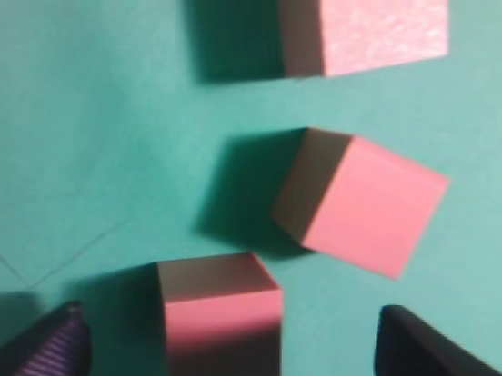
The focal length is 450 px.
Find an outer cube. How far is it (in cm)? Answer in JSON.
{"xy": [333, 36], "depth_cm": 10.0}
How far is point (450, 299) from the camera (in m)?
0.16
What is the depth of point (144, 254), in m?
0.14
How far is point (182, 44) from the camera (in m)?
0.12
